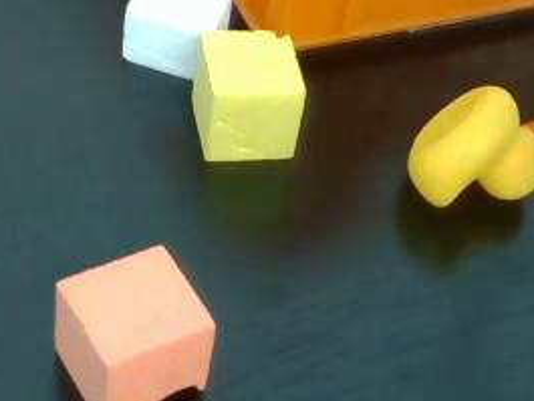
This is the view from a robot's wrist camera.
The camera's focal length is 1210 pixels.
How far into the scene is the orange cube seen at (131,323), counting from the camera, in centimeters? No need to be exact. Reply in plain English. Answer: The distance between the lens and the orange cube seen at (131,323) is 37 centimeters.
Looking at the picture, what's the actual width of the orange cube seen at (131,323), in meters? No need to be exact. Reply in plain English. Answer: Measured across, the orange cube seen at (131,323) comes to 0.05 meters.
